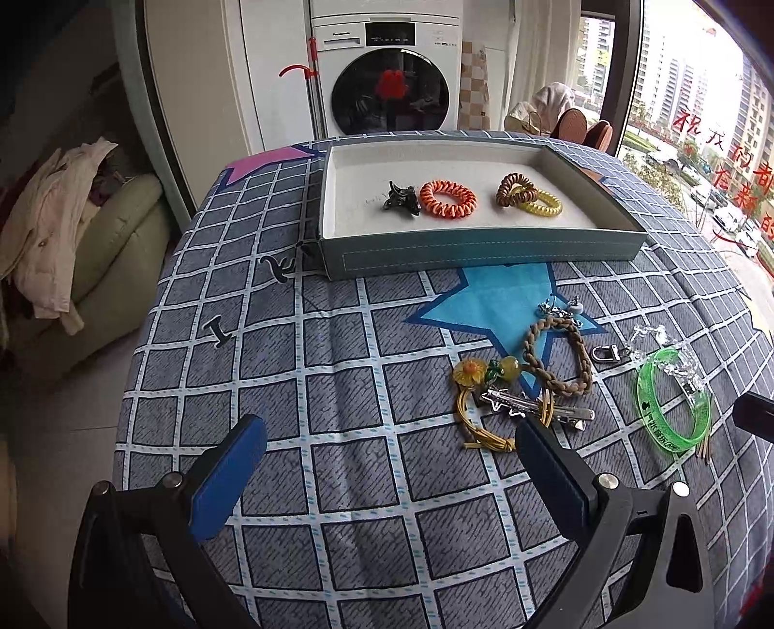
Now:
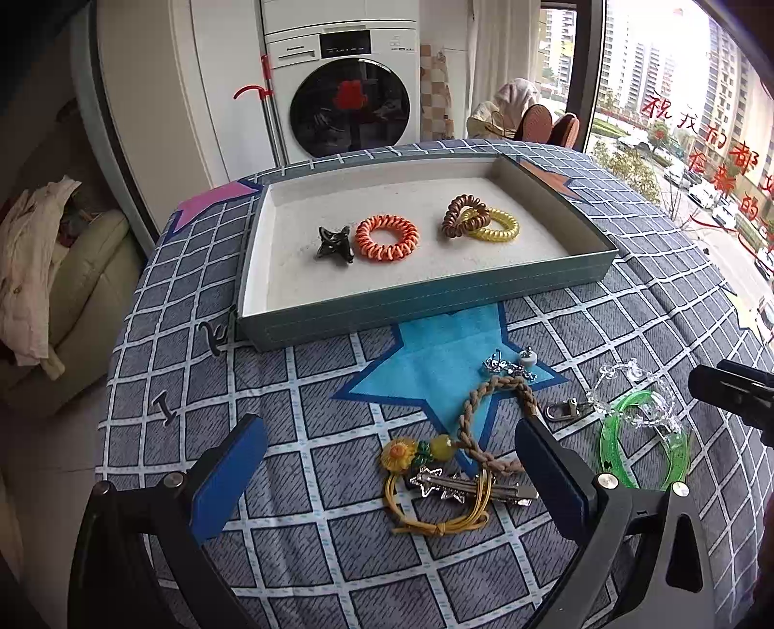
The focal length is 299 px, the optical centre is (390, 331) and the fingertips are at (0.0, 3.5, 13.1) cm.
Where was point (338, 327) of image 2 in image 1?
[409, 263]
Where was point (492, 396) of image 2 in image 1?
[547, 334]
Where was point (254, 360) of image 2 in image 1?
[324, 287]
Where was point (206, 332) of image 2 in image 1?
[269, 263]
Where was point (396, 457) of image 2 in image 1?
[469, 373]
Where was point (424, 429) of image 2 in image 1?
[490, 354]
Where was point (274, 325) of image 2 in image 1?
[352, 251]
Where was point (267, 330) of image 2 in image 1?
[344, 256]
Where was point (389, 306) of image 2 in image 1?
[457, 246]
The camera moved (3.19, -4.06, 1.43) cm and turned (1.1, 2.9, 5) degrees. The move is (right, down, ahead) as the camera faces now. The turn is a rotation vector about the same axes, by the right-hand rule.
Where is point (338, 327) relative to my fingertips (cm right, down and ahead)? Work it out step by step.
In image 1: (409, 263)
Lens distortion: small
Without the rotation = (409, 263) rotated by (-1.1, -2.9, -5) degrees = (388, 268)
Shift in y = 268 - 327 = -59 px
Pixels from centre = 268 - 331 = -63 px
Depth = (focal length × move down - pixels from centre × move ahead) / shift = (299 × (-4.06) - (-63) × 1.43) / (-59) = (-1213.94 - (-90.09)) / (-59) = -1123.85 / (-59) = 19.0 cm
Right of the camera = (x - centre x) × depth / focal length = (338 - 390) × 19.0 / 299 = -3.3 cm
Down from the camera = (y - centre y) × depth / focal length = (327 - 331) × 19.0 / 299 = -0.3 cm
Offset = (right, down, depth) - fingertips = (-3.3, -0.3, 19.0) - (0.0, 3.5, 13.1) = (-3.3, -3.8, 5.9) cm
Would the fingertips close on that exact spot? no
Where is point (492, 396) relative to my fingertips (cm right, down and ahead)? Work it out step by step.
In image 1: (547, 334)
Lens distortion: too large to triangulate
Depth ≈ 16.1 cm
Right of the camera ≈ 5.9 cm
Down from the camera ≈ 3.8 cm
Offset = (right, down, depth) - fingertips = (5.9, 3.8, 16.1) - (0.0, 3.5, 13.1) = (5.9, 0.3, 3.0) cm
Would the fingertips close on that exact spot? no
